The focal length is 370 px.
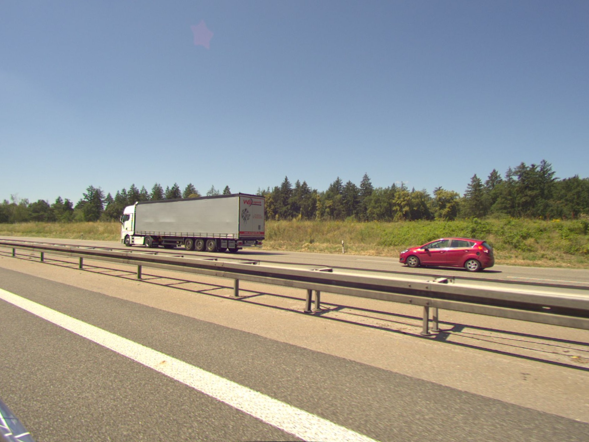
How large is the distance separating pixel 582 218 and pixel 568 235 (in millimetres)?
1735

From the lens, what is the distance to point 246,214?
77.6ft

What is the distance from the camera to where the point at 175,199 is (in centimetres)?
2854

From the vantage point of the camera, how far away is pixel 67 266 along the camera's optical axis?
487 inches

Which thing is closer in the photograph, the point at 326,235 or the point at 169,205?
the point at 169,205

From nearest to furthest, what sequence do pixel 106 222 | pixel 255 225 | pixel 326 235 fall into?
1. pixel 255 225
2. pixel 326 235
3. pixel 106 222

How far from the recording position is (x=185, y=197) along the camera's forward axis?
91.5 ft

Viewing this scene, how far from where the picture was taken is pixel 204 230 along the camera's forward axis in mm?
26351

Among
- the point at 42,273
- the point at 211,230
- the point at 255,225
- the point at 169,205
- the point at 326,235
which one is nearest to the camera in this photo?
the point at 42,273

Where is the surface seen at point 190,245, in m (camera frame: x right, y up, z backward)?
(-8.63, -1.97, -30.15)

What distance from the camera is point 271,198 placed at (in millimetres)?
23945

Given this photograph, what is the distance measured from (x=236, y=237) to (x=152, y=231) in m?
9.97

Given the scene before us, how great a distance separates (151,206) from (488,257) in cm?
2566

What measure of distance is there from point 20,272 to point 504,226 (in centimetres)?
2714

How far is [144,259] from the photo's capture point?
8853 mm

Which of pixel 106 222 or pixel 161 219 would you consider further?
pixel 106 222

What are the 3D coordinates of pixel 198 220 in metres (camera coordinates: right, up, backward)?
(-6.99, 0.06, -26.63)

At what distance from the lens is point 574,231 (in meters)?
22.8

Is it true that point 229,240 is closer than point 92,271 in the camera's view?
No

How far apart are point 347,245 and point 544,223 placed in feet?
44.0

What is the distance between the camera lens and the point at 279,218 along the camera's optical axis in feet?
80.5

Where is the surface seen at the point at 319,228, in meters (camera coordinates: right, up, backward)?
(2.29, -0.68, -34.58)

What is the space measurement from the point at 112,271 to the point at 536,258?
15090mm
